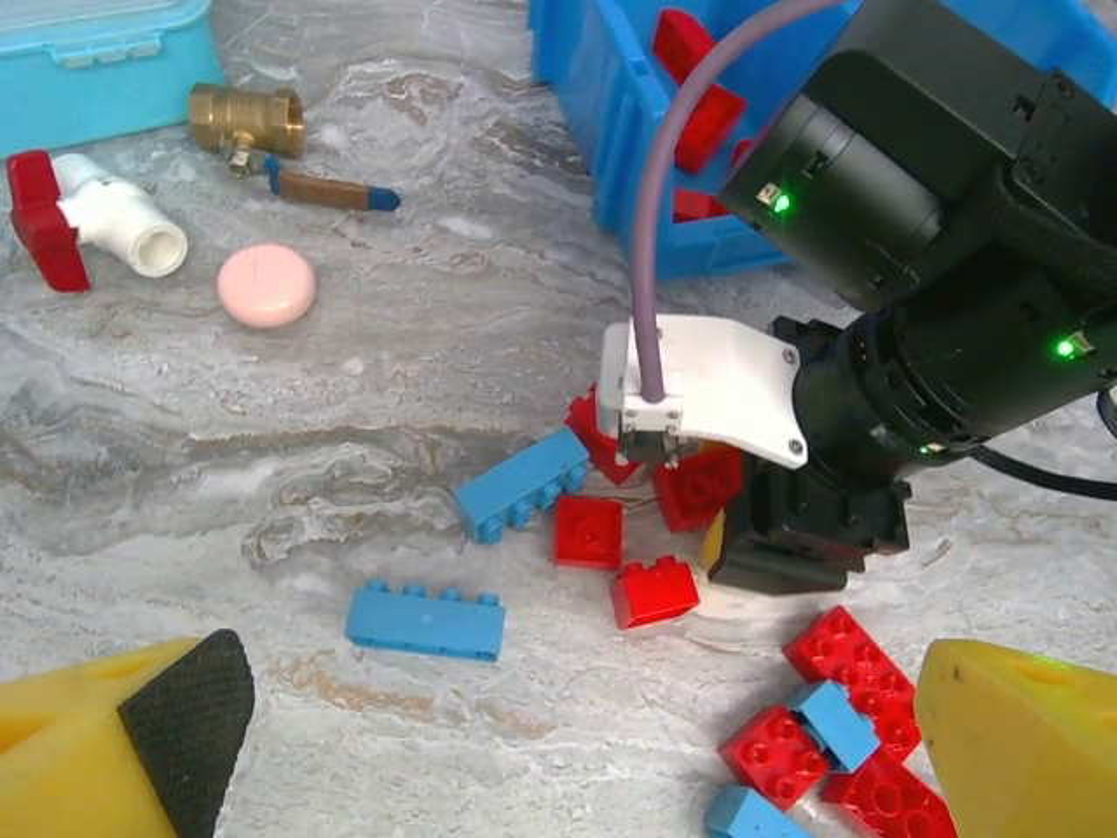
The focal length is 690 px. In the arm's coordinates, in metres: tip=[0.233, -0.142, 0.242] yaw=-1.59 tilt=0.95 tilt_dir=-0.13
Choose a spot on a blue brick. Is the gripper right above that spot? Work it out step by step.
Blue brick: pixel (424, 622)
Going straight down, the gripper lands at: (499, 756)
Gap right in the picture: about -0.034 m
Gap up in the picture: about 0.048 m
Picture right, in the arm's axes = (cos(yaw), sin(yaw)) = (cos(-1.59), sin(-1.59)) = (-0.019, -1.000)
Picture up, in the arm's axes = (-sin(yaw), cos(yaw)) = (1.000, -0.019)
Move = gap right * picture right + gap up * picture up = -0.034 * (-0.019, -1.000) + 0.048 * (1.000, -0.019) = (0.049, 0.033) m
New position = tip + move = (0.233, -0.142) + (0.049, 0.033) = (0.282, -0.109) m
Distance to move = sqrt(0.049^2 + 0.033^2) = 0.059 m
Lined up (within 0.02 m)? 0.059 >= 0.02, so no
